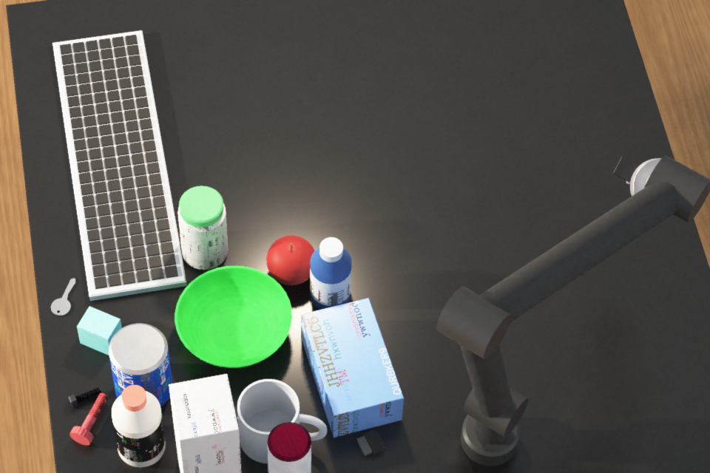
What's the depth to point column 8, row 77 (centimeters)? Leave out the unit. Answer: 370
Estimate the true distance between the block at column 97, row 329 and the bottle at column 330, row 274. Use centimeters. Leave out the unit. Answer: 31
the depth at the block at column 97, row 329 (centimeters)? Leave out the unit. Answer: 254
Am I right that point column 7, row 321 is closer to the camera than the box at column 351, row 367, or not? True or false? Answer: false
